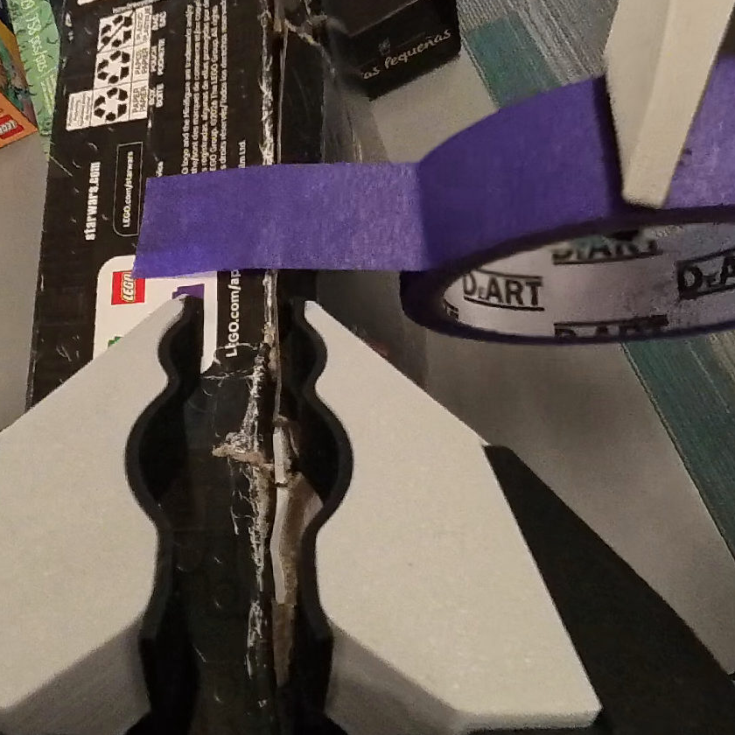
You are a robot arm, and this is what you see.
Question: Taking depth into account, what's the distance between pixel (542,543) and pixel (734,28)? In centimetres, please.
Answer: 10.6cm

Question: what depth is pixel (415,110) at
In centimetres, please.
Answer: 45.2cm

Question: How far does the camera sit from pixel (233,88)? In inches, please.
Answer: 6.2in

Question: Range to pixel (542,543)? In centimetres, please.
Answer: 8.4cm

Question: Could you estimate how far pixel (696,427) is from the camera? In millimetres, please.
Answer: 1045mm

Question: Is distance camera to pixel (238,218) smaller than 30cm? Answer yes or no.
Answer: yes

